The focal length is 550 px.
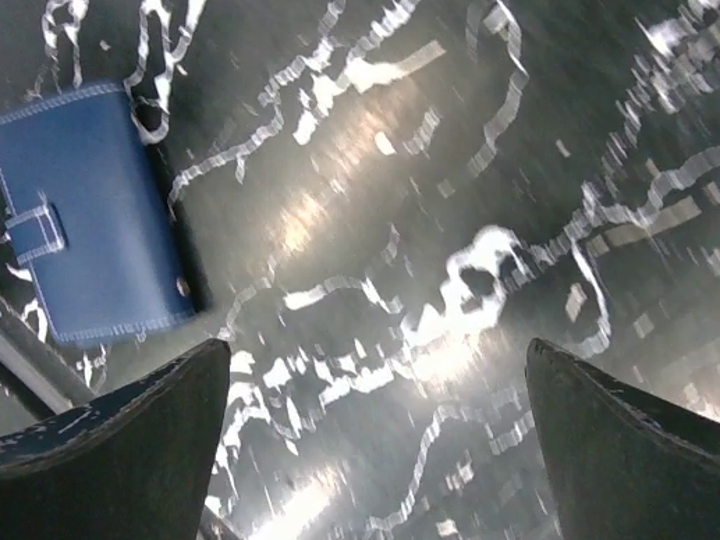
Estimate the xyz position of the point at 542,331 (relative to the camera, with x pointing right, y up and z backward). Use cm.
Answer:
(6.8, -2.3, -20.0)

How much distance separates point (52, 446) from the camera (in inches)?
3.14

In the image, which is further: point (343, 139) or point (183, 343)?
point (183, 343)

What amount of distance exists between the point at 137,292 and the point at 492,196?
15.3cm

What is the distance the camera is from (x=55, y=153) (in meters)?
0.23

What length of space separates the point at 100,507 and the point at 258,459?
0.18m

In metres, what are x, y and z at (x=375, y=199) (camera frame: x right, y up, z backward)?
(0.006, 0.027, -0.211)

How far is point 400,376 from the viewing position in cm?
22.4

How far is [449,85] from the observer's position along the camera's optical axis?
0.632 feet

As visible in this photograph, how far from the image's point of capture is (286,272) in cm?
23.1

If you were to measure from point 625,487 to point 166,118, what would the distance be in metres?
0.22

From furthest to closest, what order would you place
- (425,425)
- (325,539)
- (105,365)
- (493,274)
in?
(105,365), (325,539), (425,425), (493,274)

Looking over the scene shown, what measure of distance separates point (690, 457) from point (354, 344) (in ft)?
0.54

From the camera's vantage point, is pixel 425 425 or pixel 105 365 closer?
pixel 425 425

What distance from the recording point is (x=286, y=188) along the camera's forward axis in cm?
22.3

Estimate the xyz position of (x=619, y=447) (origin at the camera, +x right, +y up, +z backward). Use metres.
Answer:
(0.044, -0.030, -0.090)

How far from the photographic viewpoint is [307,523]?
0.26 meters

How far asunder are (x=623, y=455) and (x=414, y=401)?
0.456 feet

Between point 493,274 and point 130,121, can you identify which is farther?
point 130,121

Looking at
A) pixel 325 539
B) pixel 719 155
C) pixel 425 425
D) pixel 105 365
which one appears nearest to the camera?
pixel 719 155

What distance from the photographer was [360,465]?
9.44 inches

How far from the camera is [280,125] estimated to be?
218mm

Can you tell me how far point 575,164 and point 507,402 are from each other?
0.306ft
